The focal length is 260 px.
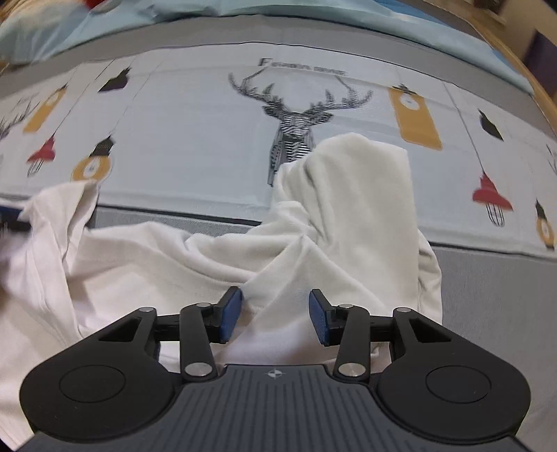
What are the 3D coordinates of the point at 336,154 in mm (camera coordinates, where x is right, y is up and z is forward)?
(43, 55, 177)

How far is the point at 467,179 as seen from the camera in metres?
0.25

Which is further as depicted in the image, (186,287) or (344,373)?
(186,287)

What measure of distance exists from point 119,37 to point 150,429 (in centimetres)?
71.4

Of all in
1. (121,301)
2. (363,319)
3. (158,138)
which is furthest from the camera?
(158,138)

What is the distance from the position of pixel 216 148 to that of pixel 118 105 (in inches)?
7.47

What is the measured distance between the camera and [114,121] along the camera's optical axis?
10.76 inches

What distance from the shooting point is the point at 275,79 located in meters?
0.30

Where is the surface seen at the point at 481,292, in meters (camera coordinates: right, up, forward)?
(0.202, -0.058, 0.192)

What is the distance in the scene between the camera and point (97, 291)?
0.507ft

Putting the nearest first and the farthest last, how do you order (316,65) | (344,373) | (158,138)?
(344,373), (158,138), (316,65)

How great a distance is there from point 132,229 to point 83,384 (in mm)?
143

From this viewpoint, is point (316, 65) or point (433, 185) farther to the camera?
point (316, 65)

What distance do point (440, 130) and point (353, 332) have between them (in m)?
0.33

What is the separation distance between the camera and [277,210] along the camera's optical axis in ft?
0.58

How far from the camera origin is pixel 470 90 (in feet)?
1.11

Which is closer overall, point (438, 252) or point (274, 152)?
point (438, 252)

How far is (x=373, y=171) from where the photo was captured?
172 millimetres

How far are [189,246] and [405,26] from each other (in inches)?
24.79

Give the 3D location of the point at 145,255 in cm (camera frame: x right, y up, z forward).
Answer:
(-8.7, -1.6, 16.2)

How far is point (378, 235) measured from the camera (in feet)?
0.54

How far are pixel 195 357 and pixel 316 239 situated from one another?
0.12 metres

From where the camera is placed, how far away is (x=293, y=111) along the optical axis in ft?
0.91
